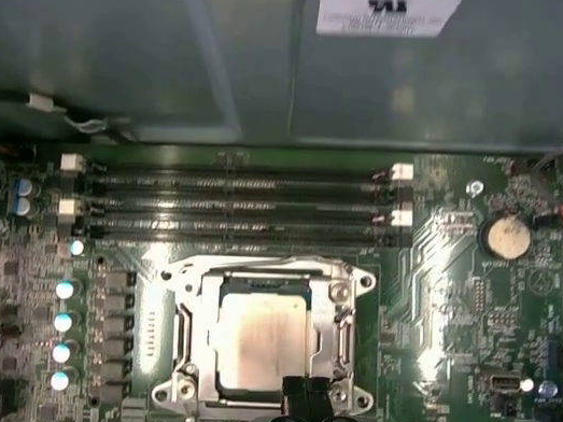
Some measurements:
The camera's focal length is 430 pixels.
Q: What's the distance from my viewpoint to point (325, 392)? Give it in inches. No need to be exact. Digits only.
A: 5
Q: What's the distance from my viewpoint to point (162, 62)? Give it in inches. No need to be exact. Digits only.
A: 5
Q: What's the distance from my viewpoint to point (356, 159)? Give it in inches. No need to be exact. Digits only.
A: 8
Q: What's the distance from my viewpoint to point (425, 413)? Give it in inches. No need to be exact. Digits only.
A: 8
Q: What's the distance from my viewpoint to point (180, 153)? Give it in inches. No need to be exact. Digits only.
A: 8
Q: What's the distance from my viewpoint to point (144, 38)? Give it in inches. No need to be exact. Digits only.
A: 5
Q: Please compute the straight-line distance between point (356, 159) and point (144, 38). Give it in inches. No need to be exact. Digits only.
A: 5
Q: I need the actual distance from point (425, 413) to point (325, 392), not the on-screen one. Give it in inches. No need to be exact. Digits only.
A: 3
